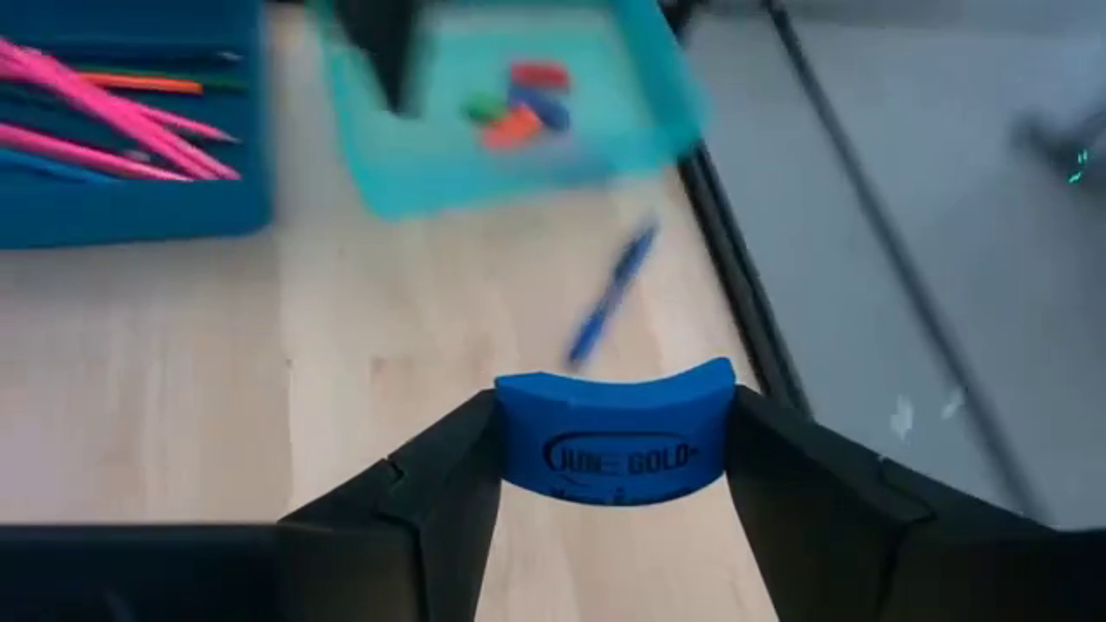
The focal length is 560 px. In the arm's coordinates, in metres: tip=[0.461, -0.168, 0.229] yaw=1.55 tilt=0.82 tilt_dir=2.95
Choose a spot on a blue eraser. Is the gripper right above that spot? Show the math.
Blue eraser: at (616, 437)
Spot straight below the gripper: (609, 408)
Error right in the image ≈ -0.003 m
Error up in the image ≈ -0.008 m
Image right, in the arm's axes = (cos(yaw), sin(yaw)) = (cos(1.55), sin(1.55)) = (0.021, 1.000)
Image up, in the arm's axes = (-sin(yaw), cos(yaw)) = (-1.000, 0.021)
Move = error right · image right + error up · image up = -0.003 · (0.021, 1.000) + (-0.008) · (-1.000, 0.021) = (0.008, -0.003) m
Goal = tip + move = (0.461, -0.168) + (0.008, -0.003) = (0.469, -0.171) m
Length of the move = √(0.008² + (-0.003)²) = 0.009 m
Lined up (within 0.02 m)? 0.009 < 0.02, so yes
